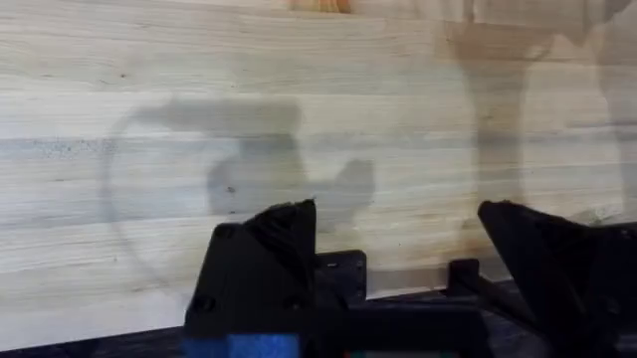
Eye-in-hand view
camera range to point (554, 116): 51.7 cm.
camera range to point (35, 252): 37.8 cm.
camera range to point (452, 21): 45.6 cm.
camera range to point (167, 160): 39.7 cm.
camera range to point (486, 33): 46.9 cm.
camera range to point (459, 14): 45.6 cm.
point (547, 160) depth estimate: 52.5 cm.
